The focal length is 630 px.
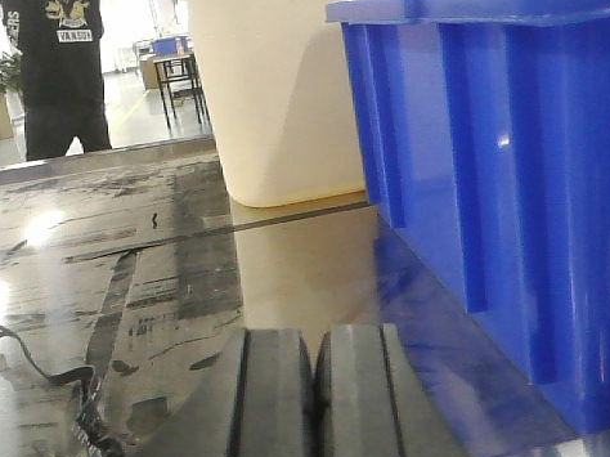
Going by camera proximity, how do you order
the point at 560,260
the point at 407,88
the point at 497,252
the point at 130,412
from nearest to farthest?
the point at 560,260, the point at 497,252, the point at 130,412, the point at 407,88

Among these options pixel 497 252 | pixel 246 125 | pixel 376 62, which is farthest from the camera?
pixel 246 125

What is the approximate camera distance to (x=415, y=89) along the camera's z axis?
1.114ft

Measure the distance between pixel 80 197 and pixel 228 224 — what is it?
272 mm

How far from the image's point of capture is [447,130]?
11.87 inches

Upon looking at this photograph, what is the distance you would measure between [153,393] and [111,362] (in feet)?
0.162

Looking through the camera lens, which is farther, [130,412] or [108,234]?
[108,234]

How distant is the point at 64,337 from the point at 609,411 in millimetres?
303

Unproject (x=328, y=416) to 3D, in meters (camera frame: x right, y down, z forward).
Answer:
(0.003, 0.025, 0.085)

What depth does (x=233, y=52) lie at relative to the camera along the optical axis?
0.524m

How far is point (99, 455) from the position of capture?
0.282m

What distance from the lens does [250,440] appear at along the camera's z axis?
8.1 cm

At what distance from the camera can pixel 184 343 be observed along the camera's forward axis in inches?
14.39

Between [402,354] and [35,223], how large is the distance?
636mm

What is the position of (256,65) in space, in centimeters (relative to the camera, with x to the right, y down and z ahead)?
(-4.0, -13.7, 52.6)

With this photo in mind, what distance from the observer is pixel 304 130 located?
21.77 inches

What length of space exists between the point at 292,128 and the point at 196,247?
0.134 m

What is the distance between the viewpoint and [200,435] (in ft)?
0.267

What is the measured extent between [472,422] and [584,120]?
0.135 meters

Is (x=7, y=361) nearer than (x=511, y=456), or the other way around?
(x=511, y=456)

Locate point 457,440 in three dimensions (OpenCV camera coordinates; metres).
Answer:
(0.019, 0.026, 0.080)

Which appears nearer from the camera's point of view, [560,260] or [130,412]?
[560,260]

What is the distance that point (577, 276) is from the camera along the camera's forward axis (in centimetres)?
21.9
